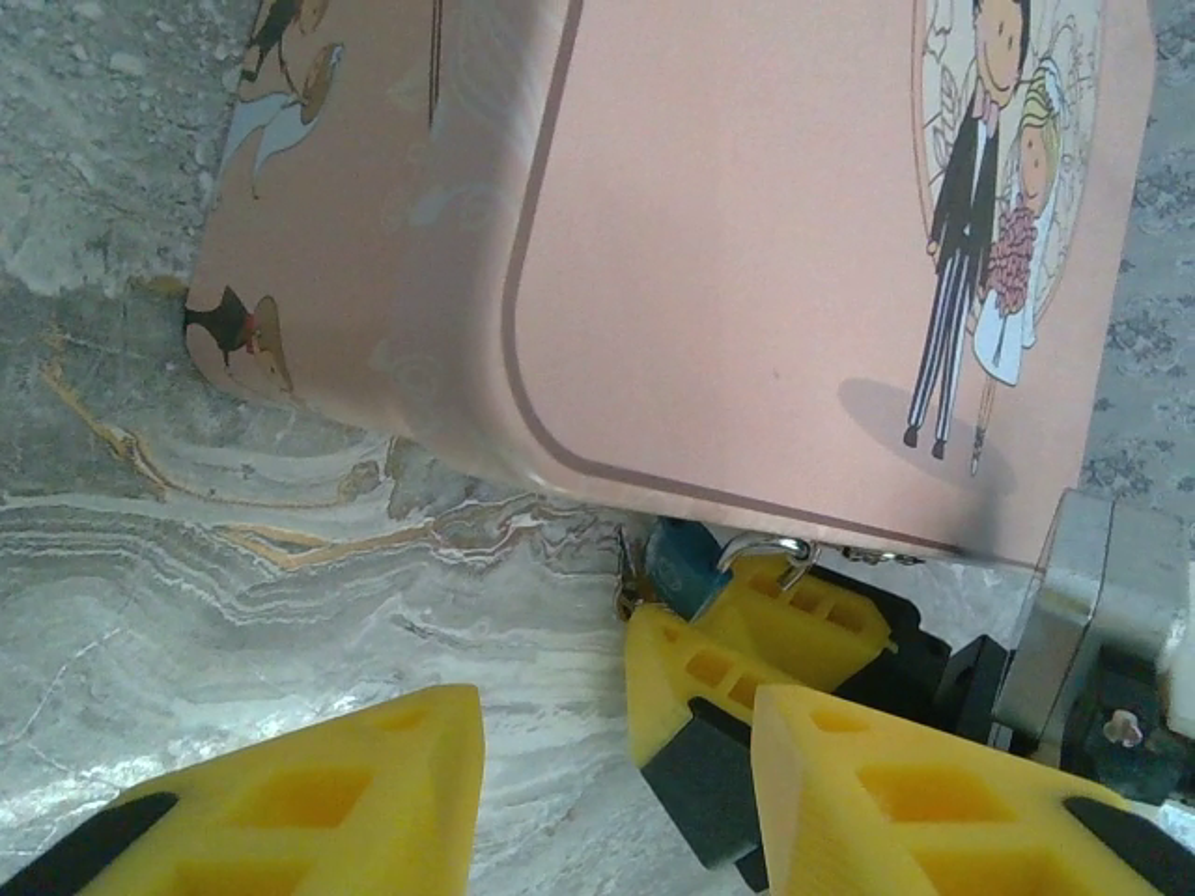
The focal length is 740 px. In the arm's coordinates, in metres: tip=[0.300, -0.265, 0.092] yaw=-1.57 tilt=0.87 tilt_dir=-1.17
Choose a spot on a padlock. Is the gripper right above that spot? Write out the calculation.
Padlock: pixel (676, 566)
Where the gripper would land: (328, 588)
Offset right in the image ≈ 0.087 m
Offset up in the image ≈ -0.011 m, after correcting for the viewing angle (in raw pixels, the point is above the landing spot)
Image right, in the arm's axes = (cos(yaw), sin(yaw)) = (cos(-1.57), sin(-1.57)) = (0.001, -1.000)
Image up, in the arm's axes = (-sin(yaw), cos(yaw)) = (1.000, 0.001)
Move = offset right · image right + offset up · image up = 0.087 · (0.001, -1.000) + (-0.011) · (1.000, 0.001) = (-0.011, -0.087) m
Target = tip + move = (0.300, -0.265) + (-0.011, -0.087) = (0.289, -0.352) m
Length of the move = √((-0.011)² + (-0.087)²) = 0.088 m
Lined up (within 0.02 m)? 0.088 ≥ 0.02, so no
